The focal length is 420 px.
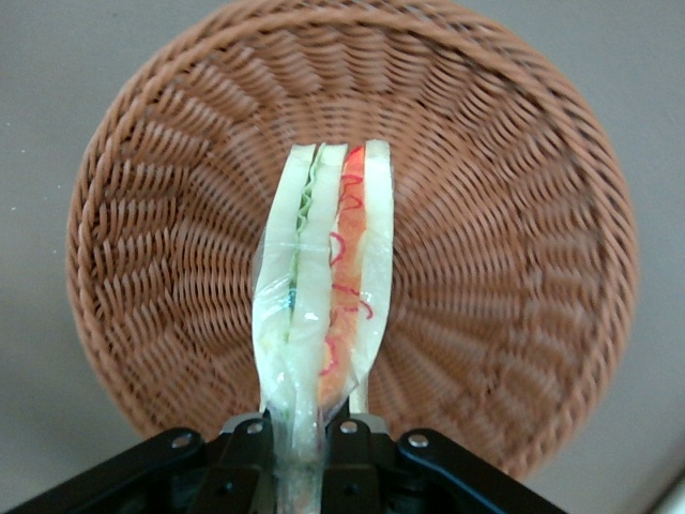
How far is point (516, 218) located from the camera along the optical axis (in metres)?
0.24

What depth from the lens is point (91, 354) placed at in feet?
0.76

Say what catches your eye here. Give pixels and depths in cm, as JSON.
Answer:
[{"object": "small triangular white-bread sandwich", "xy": [323, 290], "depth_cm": 14.7}]

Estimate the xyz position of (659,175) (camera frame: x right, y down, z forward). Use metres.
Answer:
(0.185, -0.051, 0.242)

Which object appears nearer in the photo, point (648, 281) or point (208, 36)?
point (208, 36)

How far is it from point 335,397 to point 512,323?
0.16 metres

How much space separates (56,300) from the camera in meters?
0.28

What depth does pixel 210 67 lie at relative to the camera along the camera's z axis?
196 millimetres

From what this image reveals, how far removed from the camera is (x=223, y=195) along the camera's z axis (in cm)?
24.4

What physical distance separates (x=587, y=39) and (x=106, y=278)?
297mm

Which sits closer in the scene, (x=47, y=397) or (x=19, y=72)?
(x=19, y=72)

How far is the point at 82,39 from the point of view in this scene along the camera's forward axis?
0.792 ft

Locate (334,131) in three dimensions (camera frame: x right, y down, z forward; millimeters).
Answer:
(-6, -73, 232)

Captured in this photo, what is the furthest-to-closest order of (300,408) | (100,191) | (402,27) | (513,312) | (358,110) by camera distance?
(513,312) > (358,110) > (100,191) > (402,27) > (300,408)

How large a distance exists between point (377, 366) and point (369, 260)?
132mm

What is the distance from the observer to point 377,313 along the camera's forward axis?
0.473ft

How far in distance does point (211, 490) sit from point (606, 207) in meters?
0.19

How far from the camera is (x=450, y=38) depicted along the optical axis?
17.8cm
